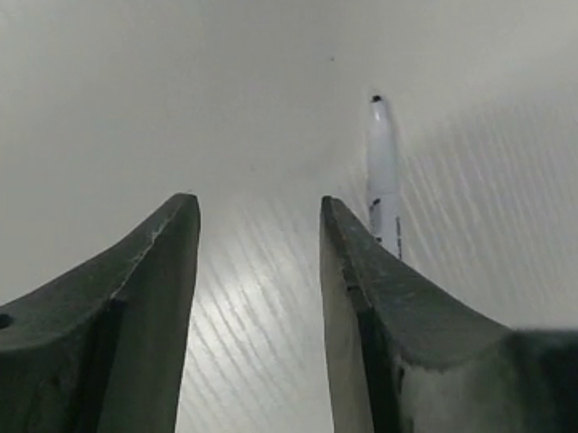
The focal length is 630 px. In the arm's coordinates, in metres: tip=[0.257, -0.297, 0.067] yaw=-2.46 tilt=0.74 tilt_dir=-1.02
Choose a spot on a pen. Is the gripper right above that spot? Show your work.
Pen: pixel (384, 167)
Where the gripper would land: (270, 171)
Gap right in the picture ≈ 0.037 m
Gap up in the picture ≈ 0.001 m
Picture right, in the arm's axes = (cos(yaw), sin(yaw)) = (cos(-2.46), sin(-2.46)) = (-0.777, -0.630)
Picture up, in the arm's axes = (-sin(yaw), cos(yaw)) = (0.630, -0.777)
Move = gap right × picture right + gap up × picture up = 0.037 × (-0.777, -0.630) + 0.001 × (0.630, -0.777) = (-0.028, -0.024) m
New position = tip + move = (0.257, -0.297) + (-0.028, -0.024) = (0.229, -0.321) m
Length of the move = √((-0.028)² + (-0.024)²) = 0.037 m
Lined up (within 0.02 m)? 0.037 ≥ 0.02, so no
